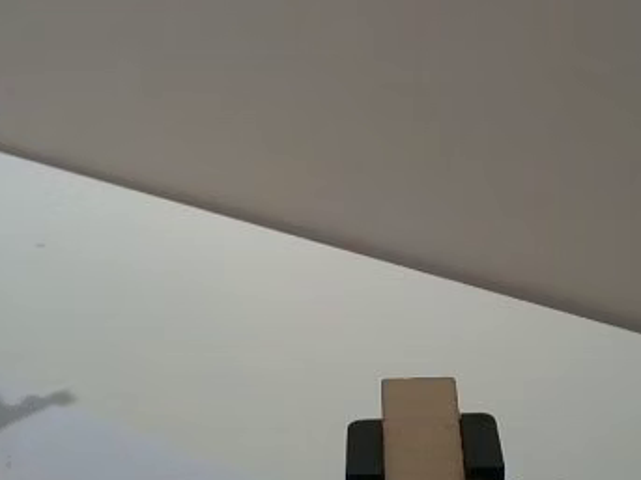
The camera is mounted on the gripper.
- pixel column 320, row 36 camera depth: 42.4 cm
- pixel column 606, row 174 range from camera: 37.4 cm
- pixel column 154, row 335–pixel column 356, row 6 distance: 21.2 cm
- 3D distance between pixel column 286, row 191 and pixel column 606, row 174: 21.0 cm
